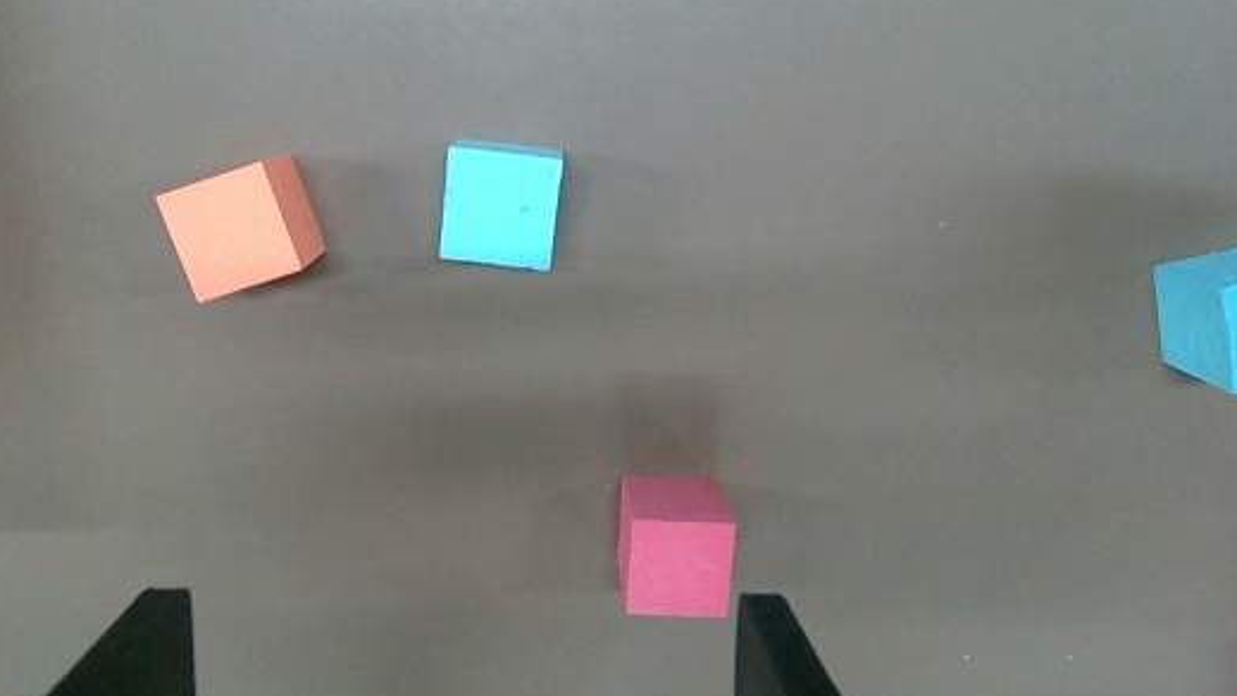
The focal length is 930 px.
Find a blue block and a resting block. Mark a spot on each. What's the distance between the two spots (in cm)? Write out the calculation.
Blue block: at (501, 184), depth ≈ 47.6 cm
Resting block: at (241, 225), depth ≈ 47.6 cm
Offset across the image ≈ 13.6 cm
Depth offset = 47.6 − 47.6 = 0.0 cm
Distance = √(offset across the image² + depth offset²) = √(13.6² + 0.0²) = 13.6 cm
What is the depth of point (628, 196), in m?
0.535
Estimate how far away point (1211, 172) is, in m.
0.531
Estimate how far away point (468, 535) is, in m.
0.578
